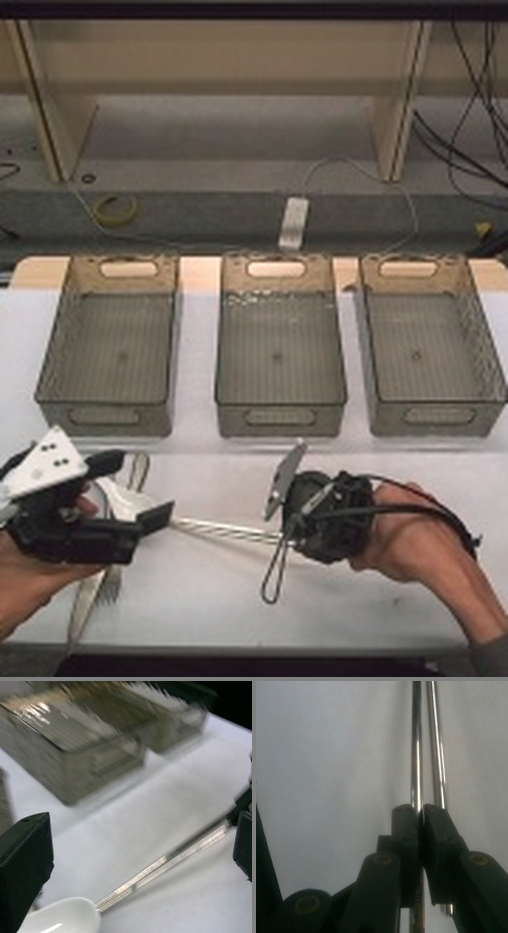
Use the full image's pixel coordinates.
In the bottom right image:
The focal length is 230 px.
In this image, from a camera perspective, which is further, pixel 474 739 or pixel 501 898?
pixel 474 739

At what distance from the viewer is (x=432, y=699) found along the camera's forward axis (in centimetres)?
14.3

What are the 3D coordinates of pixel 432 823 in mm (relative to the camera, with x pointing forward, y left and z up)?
(83, -19, -6)

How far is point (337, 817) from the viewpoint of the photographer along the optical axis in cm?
14.7

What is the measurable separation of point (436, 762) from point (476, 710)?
4.3 centimetres

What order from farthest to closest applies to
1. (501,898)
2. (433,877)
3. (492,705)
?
(492,705) > (433,877) > (501,898)

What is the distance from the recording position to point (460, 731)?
144 millimetres

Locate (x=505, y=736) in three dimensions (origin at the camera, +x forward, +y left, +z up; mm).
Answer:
(143, -81, 46)

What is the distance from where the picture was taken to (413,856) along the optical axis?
0.237ft

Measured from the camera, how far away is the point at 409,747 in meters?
0.145

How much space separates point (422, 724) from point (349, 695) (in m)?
0.049

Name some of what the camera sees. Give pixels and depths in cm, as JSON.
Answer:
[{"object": "shiny handle", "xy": [417, 744], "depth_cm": 14.4}]

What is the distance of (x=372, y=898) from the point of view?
5.3cm

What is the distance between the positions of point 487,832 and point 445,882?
3.46 inches

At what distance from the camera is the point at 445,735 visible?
0.473ft

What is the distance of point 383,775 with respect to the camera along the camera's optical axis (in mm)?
146

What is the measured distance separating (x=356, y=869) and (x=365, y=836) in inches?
0.87

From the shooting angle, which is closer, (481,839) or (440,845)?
(440,845)
